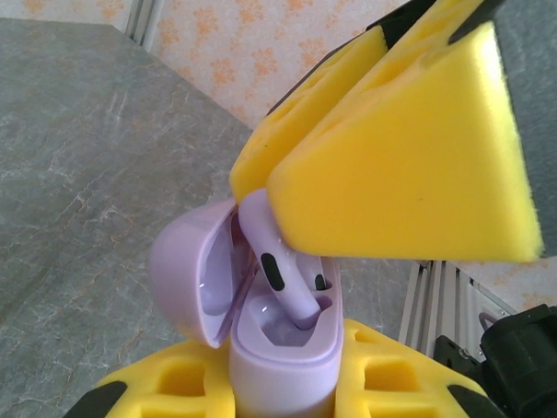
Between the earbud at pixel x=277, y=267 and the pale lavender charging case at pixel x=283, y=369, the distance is 19 millimeters.
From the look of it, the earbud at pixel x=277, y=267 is 68 millimeters from the camera.
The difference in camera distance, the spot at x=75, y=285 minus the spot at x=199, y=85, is -446 millimeters.
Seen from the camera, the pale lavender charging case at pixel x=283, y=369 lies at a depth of 56 millimeters.
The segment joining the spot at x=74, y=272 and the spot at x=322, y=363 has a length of 297 millimeters.
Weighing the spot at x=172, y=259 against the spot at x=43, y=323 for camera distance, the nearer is the spot at x=172, y=259.
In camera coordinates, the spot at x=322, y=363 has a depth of 57 millimeters.
